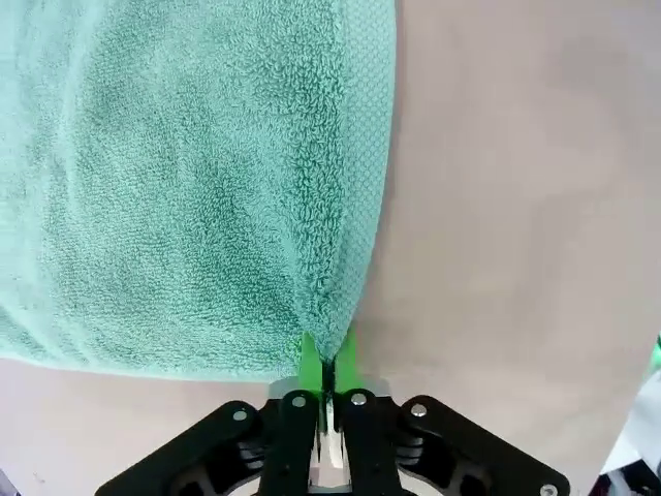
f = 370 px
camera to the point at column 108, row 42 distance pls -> 4.8 inches
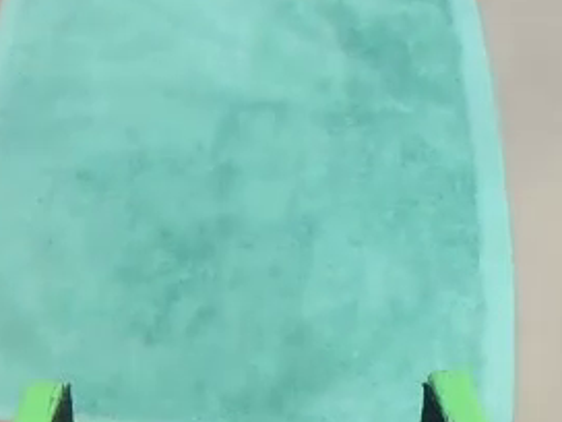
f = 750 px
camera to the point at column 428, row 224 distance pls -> 17.5 inches
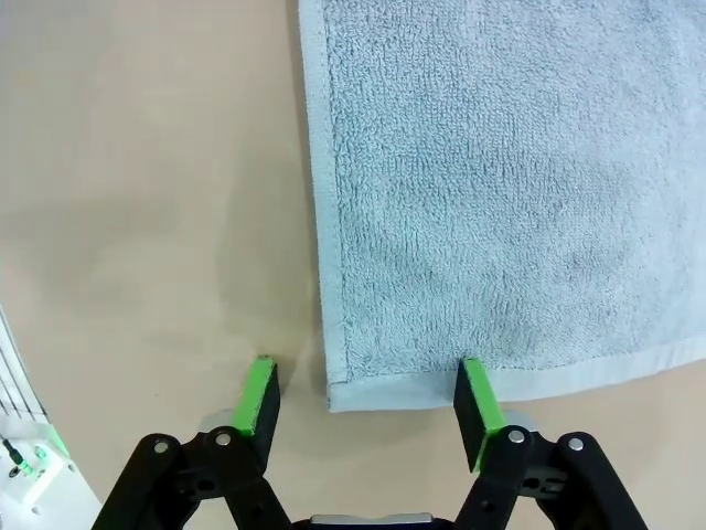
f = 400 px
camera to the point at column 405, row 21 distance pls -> 4.1 inches
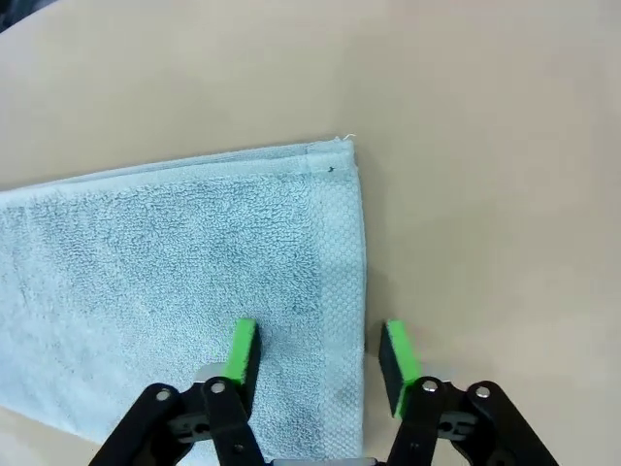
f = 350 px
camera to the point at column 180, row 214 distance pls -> 5.6 inches
